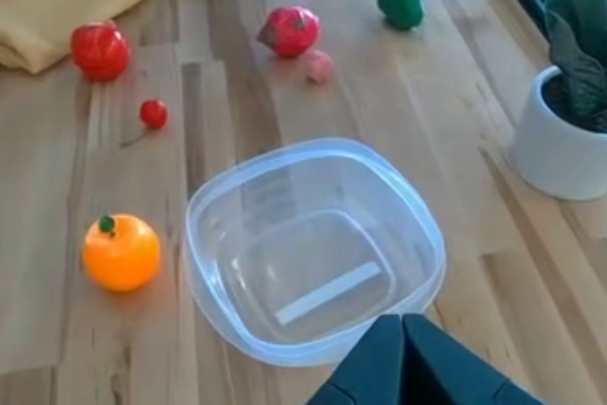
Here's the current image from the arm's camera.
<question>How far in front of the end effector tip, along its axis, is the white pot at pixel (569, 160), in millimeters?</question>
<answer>360</answer>
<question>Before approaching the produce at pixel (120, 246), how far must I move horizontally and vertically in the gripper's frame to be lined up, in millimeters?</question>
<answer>left 172, down 75</answer>
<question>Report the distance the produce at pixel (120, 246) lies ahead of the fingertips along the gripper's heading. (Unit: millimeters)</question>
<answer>252</answer>
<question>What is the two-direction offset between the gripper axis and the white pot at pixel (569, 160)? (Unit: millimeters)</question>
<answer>right 178, down 36</answer>
